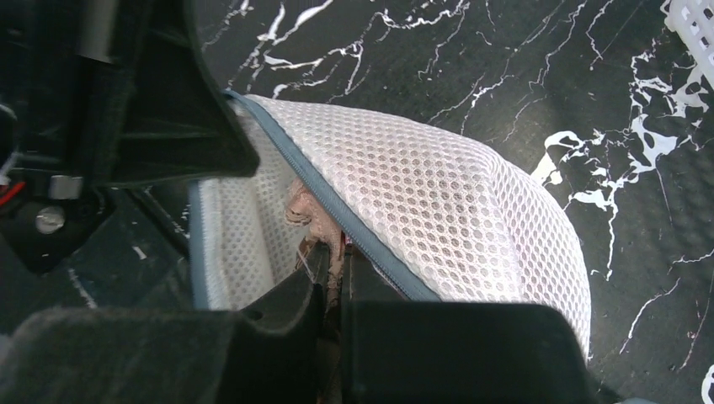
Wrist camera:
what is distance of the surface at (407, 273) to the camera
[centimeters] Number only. 12.1
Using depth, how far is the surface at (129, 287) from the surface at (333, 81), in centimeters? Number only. 19.5
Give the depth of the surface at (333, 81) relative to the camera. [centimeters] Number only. 24.9
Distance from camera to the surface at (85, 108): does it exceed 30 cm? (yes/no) no
